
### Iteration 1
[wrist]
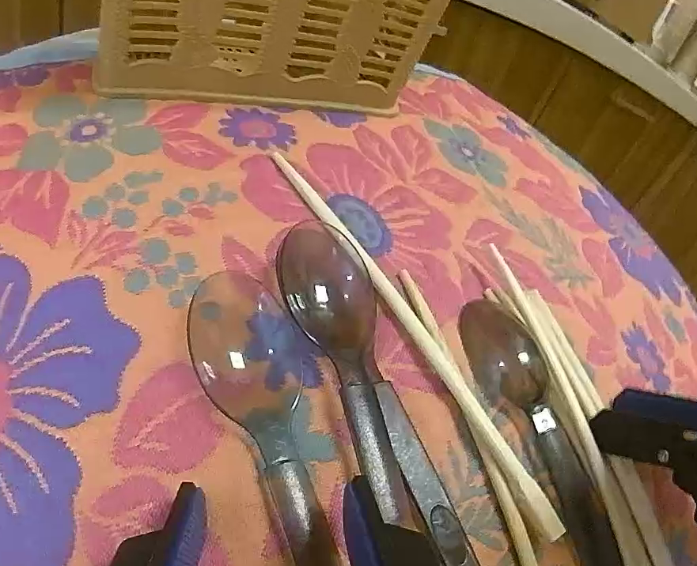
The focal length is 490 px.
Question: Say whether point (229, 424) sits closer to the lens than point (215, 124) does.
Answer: yes

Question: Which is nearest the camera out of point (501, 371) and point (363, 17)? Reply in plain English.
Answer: The closer one is point (501, 371).

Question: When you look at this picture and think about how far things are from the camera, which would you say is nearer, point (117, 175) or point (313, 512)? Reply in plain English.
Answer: Pretty sure it's point (313, 512).


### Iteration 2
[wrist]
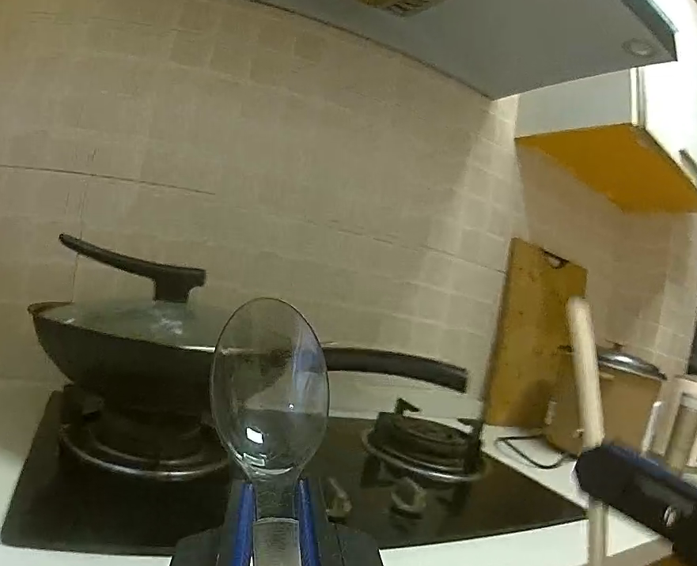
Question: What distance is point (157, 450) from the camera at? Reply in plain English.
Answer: Approximately 47.6 cm.

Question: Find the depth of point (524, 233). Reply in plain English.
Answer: I'd say 116.1 cm.

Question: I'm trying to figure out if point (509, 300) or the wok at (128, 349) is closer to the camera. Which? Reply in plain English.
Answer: That's the wok at (128, 349).

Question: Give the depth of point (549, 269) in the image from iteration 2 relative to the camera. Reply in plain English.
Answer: It's about 118.4 cm away.


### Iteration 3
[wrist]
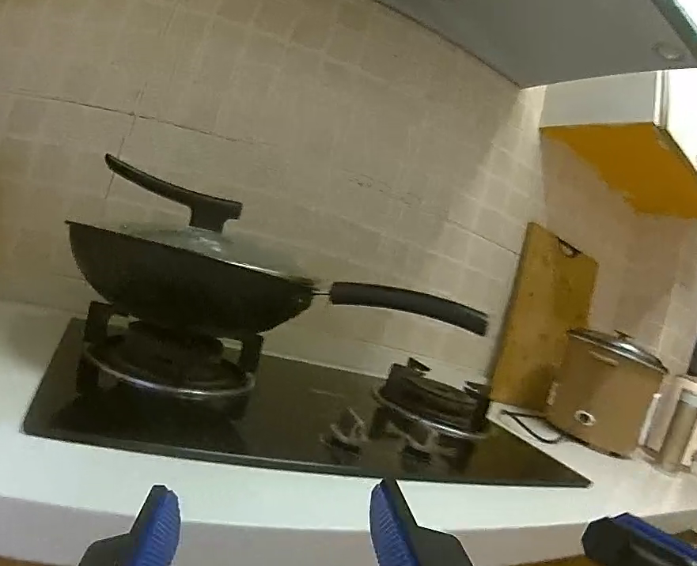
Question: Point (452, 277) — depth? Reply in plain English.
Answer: About 107.8 cm from the camera.

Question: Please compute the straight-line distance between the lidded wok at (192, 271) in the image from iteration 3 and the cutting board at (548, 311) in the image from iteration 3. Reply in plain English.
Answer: Roughly 100.2 cm in a straight line.

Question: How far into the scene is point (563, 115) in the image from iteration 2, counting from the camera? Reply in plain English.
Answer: I'd estimate 99.5 cm.

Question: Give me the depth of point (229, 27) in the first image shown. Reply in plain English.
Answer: About 21.8 cm from the camera.

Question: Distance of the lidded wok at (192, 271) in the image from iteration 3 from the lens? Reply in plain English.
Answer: 43.7 cm, roughly.

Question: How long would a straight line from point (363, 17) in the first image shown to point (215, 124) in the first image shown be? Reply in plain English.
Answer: roughly 9.9 cm

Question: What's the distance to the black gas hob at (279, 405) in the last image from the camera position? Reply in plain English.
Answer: 55.3 cm, roughly.

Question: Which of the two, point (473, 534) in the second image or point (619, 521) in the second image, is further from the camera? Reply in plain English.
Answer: Point (619, 521) in the second image is further.

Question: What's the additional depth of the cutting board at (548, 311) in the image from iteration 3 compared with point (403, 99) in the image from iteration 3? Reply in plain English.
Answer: 21.6 cm behind.

